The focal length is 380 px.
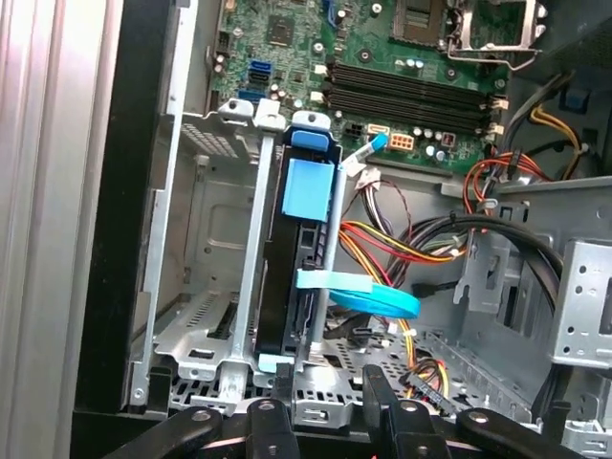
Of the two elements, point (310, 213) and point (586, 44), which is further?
point (586, 44)

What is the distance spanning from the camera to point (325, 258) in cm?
18.5

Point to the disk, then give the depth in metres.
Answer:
(276, 277), 0.181 metres

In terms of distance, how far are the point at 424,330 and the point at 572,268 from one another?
18.2cm

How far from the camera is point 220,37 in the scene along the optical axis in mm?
294

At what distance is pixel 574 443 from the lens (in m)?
0.182

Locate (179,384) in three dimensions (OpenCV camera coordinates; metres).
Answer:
(-0.059, 0.070, 0.175)

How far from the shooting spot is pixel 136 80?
0.492 feet

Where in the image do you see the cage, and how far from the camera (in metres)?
[192, 286], 0.326 metres

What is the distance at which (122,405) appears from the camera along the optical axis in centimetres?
16.1

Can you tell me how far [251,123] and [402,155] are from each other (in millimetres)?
181

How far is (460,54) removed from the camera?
31.3cm

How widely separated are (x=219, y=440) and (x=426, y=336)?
0.891ft

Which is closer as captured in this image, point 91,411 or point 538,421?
point 91,411

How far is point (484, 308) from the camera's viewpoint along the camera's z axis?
0.289 meters

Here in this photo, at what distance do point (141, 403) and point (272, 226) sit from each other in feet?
0.320

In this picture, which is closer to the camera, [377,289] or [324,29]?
[377,289]

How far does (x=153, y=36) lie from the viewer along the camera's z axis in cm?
15.0

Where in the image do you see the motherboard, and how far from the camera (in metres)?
[402, 56], 0.314 metres

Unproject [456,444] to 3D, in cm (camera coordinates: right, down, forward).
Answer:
(4.1, 5.7, 10.2)

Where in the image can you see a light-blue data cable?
(369, 292)
